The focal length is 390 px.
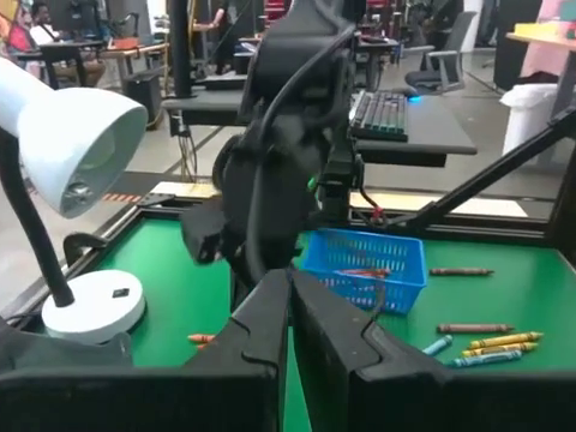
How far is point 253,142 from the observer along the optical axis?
255mm

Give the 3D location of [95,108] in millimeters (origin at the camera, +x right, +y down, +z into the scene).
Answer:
(-163, -91, 315)

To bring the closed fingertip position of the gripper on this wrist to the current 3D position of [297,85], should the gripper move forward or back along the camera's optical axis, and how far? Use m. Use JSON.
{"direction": "forward", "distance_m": 0.180}

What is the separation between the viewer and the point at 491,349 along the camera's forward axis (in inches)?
17.68

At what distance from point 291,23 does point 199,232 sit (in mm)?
188

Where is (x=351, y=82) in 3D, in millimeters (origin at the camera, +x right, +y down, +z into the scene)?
(49, -105, 311)

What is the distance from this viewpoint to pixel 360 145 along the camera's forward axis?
0.959 meters

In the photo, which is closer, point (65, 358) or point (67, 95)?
point (67, 95)

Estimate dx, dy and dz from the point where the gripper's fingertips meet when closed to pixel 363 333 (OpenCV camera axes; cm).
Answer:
(1.3, 0.1, -3.9)

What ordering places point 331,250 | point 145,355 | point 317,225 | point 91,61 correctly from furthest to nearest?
point 91,61
point 317,225
point 331,250
point 145,355

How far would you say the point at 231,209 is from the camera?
27.1 centimetres

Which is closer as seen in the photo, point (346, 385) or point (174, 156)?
point (346, 385)

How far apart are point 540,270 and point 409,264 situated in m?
0.203

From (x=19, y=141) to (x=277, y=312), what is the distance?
0.353 m

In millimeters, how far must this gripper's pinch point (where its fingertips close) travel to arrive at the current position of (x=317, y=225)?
575

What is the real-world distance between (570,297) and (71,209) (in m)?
0.623

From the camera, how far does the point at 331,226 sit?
681mm

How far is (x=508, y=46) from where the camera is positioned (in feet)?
13.661

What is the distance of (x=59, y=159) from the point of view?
0.303m

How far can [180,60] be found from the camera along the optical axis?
3.308 feet

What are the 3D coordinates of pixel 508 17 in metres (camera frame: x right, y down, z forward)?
(2.174, -1.973, 4.046)

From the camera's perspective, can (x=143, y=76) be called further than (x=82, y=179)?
Yes

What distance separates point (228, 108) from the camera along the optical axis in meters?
0.996

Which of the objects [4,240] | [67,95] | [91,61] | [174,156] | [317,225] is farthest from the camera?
[91,61]

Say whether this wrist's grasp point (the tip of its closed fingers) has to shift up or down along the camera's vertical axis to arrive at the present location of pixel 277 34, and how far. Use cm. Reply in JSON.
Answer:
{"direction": "up", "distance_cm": 16.6}

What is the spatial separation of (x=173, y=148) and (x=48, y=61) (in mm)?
1361

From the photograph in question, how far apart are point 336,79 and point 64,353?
374mm
